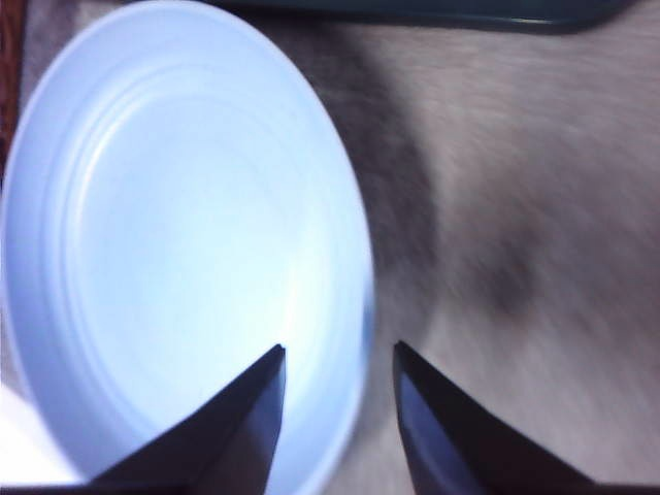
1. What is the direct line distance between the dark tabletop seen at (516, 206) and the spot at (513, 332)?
approximately 37 mm
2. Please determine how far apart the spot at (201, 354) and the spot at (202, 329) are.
approximately 11 mm
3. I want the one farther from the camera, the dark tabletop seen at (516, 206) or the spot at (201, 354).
the spot at (201, 354)
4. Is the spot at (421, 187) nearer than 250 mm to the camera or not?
yep
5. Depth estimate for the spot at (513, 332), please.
approximately 137 mm
